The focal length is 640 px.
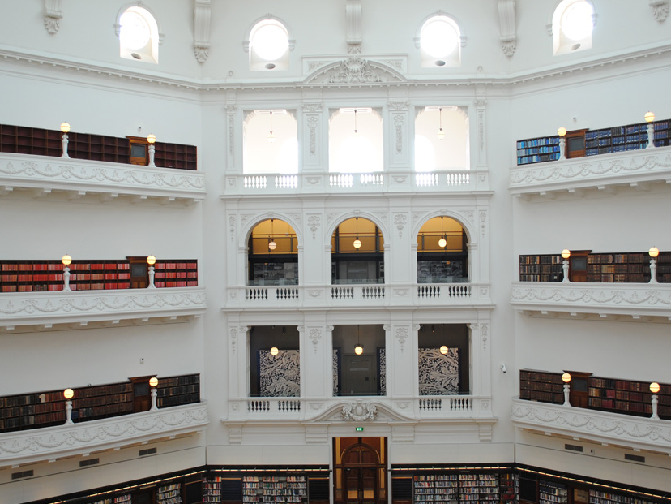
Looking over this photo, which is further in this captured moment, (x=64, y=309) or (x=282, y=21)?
(x=282, y=21)

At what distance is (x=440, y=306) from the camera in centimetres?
1815

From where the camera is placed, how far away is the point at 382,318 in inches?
720

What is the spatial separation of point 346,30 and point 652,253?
10193mm

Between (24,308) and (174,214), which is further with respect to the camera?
(174,214)

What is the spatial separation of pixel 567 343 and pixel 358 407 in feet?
19.5

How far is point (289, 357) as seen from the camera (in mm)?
19573

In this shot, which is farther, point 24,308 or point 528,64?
point 528,64

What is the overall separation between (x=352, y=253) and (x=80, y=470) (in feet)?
33.0

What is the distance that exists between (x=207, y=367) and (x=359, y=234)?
652 cm

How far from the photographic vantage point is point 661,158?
49.7 feet

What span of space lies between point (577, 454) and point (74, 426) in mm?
12785

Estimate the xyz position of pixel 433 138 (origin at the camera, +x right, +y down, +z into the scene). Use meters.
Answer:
(3.91, -4.49, 25.51)

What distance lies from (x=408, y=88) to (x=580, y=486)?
11760 millimetres

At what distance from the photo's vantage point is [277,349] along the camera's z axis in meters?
19.6

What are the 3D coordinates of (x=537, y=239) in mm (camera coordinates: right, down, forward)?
(5641, -335, 17869)

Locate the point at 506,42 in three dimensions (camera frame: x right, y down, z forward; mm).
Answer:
(4875, -5937, 18312)

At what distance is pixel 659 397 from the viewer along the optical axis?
610 inches

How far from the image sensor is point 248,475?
1807 centimetres

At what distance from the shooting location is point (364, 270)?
2104 cm

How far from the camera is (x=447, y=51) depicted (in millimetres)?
18931
